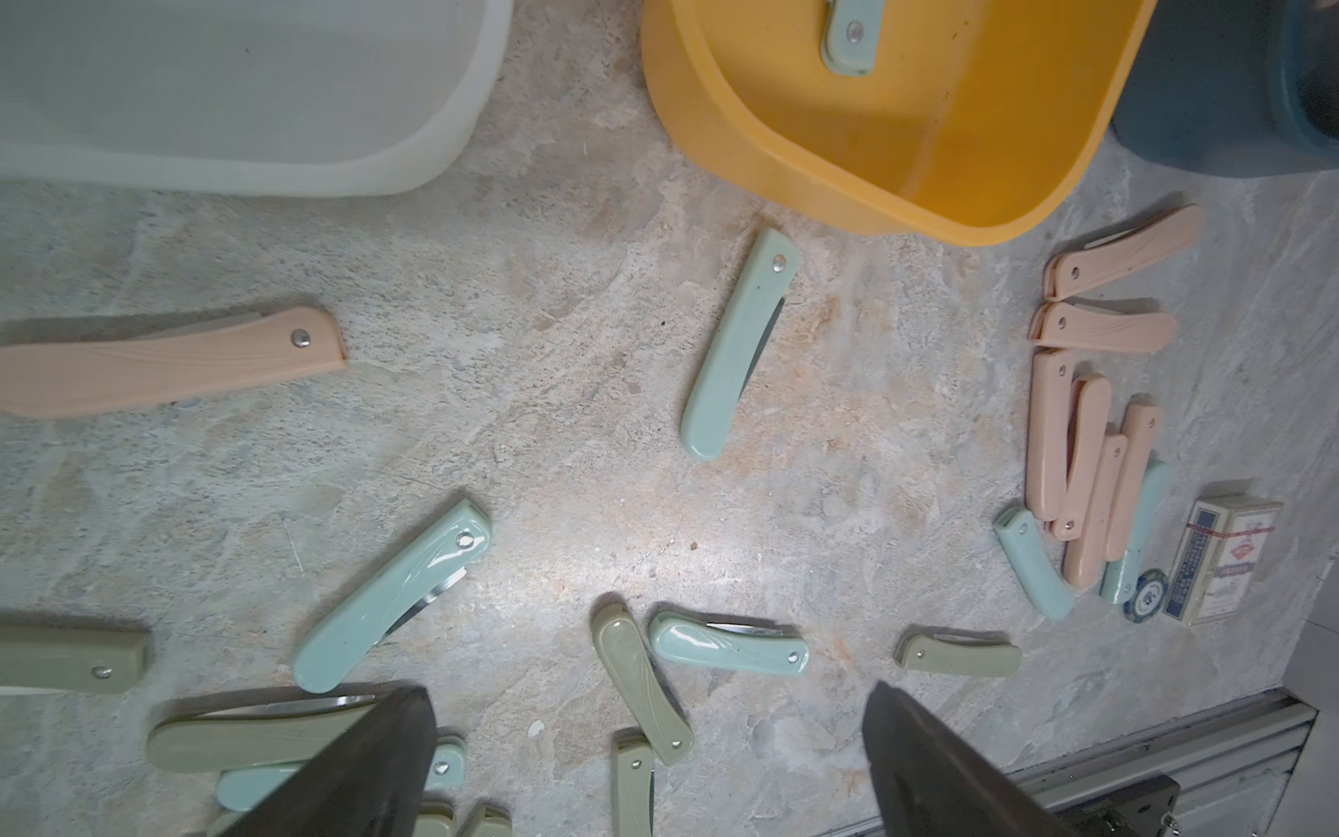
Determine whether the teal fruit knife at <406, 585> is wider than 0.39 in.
yes
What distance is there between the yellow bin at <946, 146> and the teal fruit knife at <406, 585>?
11.5 in
